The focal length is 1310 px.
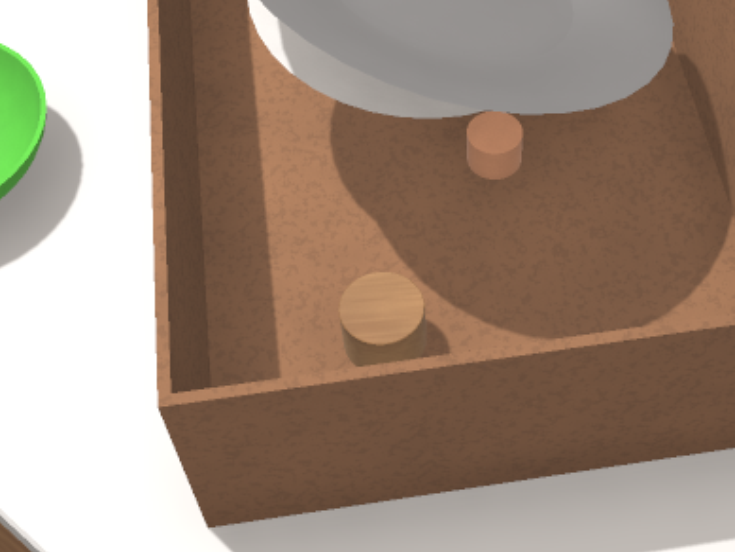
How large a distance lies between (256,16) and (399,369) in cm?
23.4

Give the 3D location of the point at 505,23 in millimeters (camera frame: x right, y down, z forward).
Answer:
(69, -127, 652)

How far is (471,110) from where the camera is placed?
25.44 inches

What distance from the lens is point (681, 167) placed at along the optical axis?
72.8 cm

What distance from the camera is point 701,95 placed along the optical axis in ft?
2.414

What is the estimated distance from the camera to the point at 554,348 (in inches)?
21.01

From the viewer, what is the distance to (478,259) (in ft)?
2.304

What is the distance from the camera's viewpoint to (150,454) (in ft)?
2.149

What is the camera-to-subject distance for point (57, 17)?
829mm

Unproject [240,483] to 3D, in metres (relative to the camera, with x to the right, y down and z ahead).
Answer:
(-0.056, 0.093, 0.596)

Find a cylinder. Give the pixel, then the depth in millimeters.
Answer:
[494,144], 717 millimeters

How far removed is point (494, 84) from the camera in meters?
0.601
